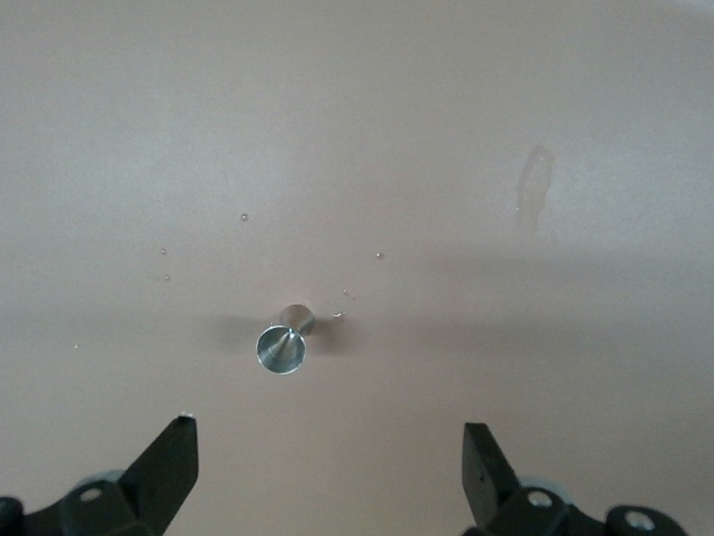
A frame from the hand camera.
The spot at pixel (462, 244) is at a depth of 540 mm.
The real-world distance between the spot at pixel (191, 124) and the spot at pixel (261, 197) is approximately 113 mm.
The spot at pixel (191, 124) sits 519 mm from the camera.
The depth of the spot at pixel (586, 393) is 563 mm.
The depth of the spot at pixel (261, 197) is 530 mm.
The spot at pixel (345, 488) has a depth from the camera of 573 mm.
